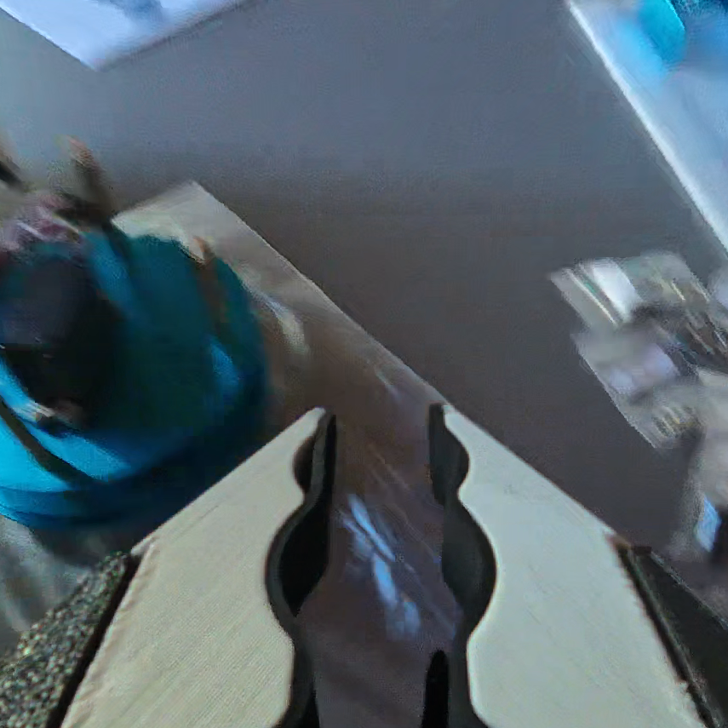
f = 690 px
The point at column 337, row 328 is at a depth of 31 centimetres.
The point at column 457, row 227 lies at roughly 35 centimetres from the camera.
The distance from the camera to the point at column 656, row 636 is 7 centimetres.
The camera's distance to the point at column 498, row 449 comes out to 11 centimetres.
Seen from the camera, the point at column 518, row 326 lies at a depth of 30 centimetres.
